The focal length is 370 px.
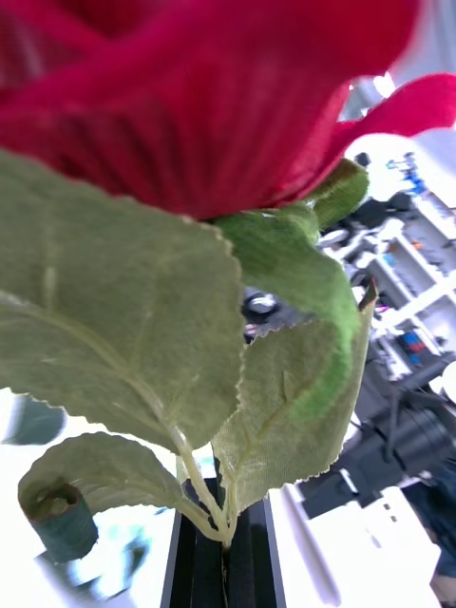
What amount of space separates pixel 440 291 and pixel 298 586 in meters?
5.455

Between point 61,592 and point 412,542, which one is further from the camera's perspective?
point 412,542

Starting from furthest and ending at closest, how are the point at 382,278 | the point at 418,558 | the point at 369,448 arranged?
the point at 382,278
the point at 418,558
the point at 369,448

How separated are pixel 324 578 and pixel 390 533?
0.244 m

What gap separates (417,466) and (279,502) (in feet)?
1.007

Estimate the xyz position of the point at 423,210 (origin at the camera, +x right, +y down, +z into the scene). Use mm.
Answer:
(2900, -1384, 5441)

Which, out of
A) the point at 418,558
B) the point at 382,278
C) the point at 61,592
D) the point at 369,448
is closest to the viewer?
the point at 61,592

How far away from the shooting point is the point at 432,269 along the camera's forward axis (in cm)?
527.3

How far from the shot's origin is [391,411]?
470 millimetres

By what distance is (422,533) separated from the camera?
750mm

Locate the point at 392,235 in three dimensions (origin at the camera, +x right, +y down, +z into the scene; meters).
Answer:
(0.945, -0.393, 2.102)

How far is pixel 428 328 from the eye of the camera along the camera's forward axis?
5.197 metres

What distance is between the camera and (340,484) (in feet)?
1.434

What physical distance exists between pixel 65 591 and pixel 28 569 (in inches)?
1.66

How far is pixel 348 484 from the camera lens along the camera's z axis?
43.3 centimetres

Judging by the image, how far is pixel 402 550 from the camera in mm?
755

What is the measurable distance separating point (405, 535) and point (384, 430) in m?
0.484

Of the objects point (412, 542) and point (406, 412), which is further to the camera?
point (412, 542)

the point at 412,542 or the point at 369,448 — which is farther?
the point at 412,542

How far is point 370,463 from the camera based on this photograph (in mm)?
439

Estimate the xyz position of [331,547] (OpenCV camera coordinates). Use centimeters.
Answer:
(18.5, 42.9, 64.8)

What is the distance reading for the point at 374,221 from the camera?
7.235 ft

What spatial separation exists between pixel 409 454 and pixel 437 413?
6.2 cm
